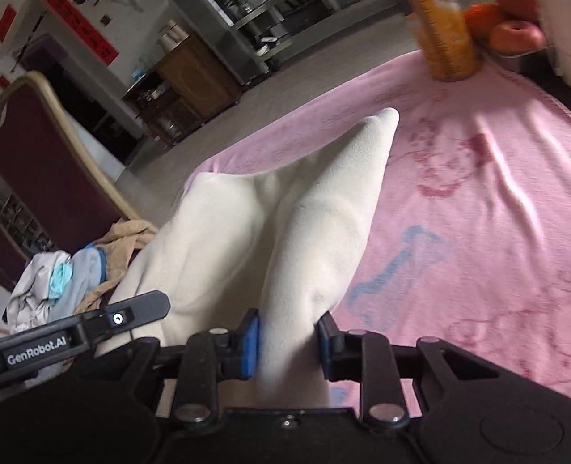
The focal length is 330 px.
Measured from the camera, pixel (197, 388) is 65 mm away.
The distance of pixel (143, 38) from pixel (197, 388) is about 3003 mm.
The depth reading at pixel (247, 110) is 2117 mm.
